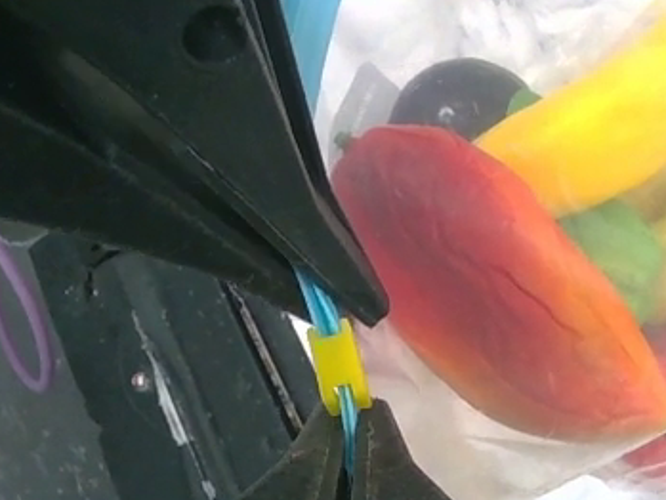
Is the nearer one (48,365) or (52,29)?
(52,29)

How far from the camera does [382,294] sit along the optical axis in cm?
15.2

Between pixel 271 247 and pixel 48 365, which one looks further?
pixel 48 365

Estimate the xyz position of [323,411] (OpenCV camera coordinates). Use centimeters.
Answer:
(-0.2, 2.9, 13.2)

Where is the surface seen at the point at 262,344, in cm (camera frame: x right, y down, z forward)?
(-4.0, 5.5, 43.3)

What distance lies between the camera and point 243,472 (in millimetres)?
418

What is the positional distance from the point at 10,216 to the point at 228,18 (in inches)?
1.52

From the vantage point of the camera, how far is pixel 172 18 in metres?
0.09

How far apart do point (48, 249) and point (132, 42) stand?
0.47 m

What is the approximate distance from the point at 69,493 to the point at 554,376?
38.3 cm

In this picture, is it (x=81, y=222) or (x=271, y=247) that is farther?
(x=271, y=247)

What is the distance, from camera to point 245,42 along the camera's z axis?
9.9cm

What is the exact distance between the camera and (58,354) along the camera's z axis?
502 mm

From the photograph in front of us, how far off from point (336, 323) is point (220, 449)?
31.4 centimetres

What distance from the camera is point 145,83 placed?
9.5cm

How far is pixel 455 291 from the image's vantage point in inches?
7.60

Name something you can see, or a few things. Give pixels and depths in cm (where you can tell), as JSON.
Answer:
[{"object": "yellow banana", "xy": [623, 111]}, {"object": "food", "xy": [499, 283], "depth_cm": 19.0}]

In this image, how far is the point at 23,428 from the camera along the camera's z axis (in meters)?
0.50
